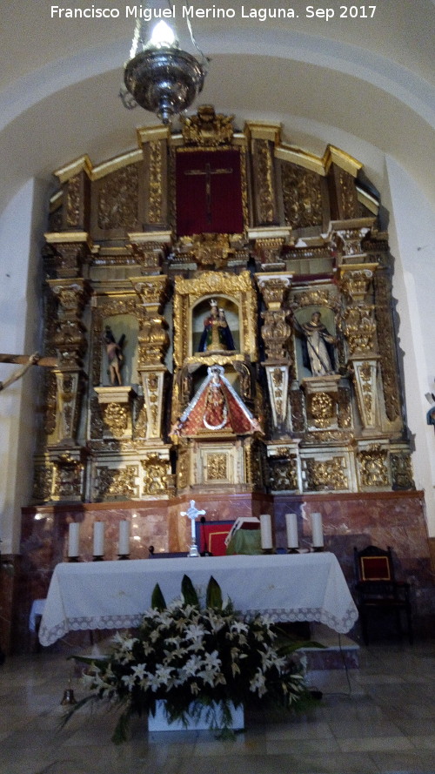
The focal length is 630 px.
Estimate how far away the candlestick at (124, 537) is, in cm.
514.5
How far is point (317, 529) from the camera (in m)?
4.895
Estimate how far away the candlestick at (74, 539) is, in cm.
504.7
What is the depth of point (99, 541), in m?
5.215
